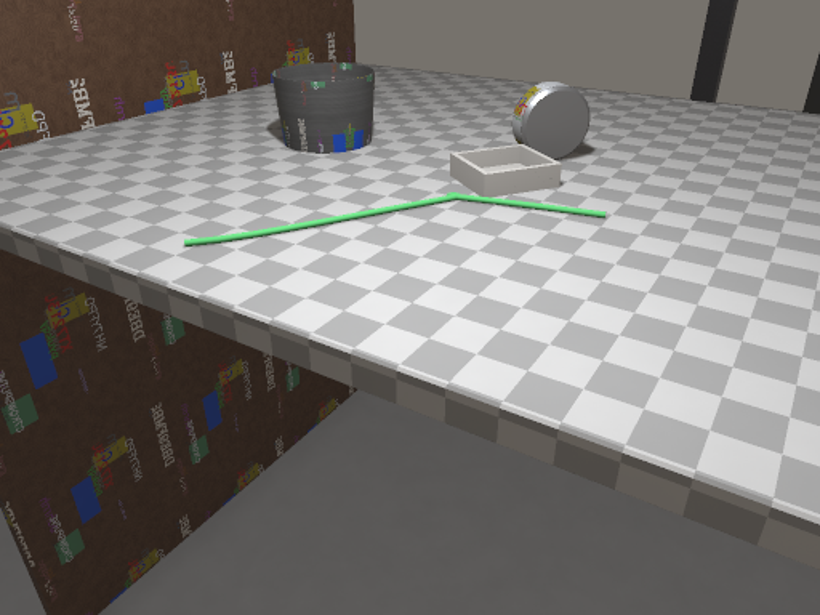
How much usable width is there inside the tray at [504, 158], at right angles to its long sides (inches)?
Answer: 3
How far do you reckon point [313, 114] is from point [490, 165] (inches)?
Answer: 9
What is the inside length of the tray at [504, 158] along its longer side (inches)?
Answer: 3
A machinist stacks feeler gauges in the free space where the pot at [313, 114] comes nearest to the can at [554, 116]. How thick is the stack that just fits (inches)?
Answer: 7
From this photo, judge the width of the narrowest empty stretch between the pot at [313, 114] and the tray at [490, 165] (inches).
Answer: 6
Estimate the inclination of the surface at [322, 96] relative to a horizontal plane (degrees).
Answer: 86
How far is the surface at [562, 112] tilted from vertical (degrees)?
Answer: 0
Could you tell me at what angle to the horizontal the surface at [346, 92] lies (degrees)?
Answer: 86
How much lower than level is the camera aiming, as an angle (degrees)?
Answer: 30
